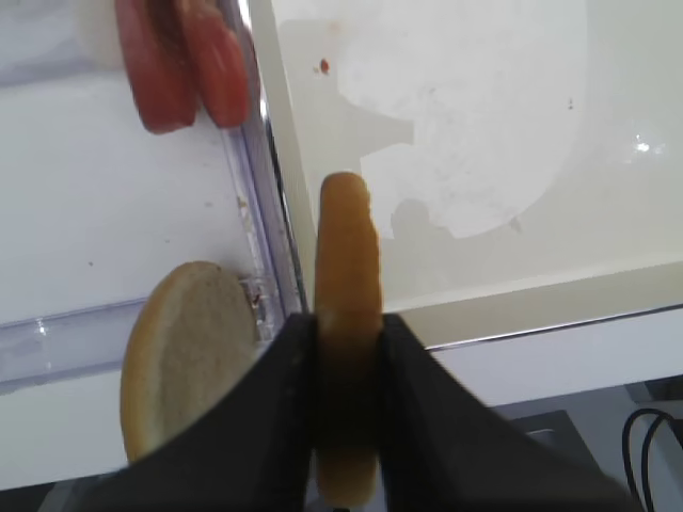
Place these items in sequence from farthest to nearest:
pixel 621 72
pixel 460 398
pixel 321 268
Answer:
pixel 621 72
pixel 321 268
pixel 460 398

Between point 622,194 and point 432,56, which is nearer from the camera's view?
point 432,56

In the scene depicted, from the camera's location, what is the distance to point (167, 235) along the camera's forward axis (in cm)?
24.5

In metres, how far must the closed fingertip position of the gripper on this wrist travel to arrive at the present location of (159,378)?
0.082

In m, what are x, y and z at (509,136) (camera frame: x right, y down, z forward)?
(0.076, -0.043, 0.238)

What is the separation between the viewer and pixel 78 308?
0.254 metres

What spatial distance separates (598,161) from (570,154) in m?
0.014

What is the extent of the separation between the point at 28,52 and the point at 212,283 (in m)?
0.120

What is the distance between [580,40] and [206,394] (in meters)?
0.212

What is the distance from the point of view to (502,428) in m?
0.071

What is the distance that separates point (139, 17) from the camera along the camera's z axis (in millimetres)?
161

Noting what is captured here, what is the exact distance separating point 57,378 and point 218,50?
19.7 cm

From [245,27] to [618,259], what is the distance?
208 mm

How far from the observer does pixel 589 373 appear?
0.291 meters

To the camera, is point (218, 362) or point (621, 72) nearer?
point (218, 362)

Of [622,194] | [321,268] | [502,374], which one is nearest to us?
[321,268]

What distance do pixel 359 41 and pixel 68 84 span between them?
0.123 m

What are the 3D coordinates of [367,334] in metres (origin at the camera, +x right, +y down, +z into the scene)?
(0.005, 0.020, 0.101)

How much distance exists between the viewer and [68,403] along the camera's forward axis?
0.892ft

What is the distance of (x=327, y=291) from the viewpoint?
104 millimetres

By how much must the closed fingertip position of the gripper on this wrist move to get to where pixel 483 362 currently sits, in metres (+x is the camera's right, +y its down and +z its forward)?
(0.075, 0.043, 0.162)

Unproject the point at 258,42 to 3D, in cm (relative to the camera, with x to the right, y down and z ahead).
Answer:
(-3.5, -7.8, 21.7)

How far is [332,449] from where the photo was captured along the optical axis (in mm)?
105

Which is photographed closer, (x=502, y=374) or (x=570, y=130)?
(x=570, y=130)

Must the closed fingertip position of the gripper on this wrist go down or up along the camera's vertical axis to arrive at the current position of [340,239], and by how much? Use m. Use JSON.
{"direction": "up", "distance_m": 0.026}

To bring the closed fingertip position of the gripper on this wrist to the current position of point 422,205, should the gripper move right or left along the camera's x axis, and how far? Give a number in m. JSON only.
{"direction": "right", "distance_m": 0.036}

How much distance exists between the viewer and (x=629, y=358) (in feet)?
0.948
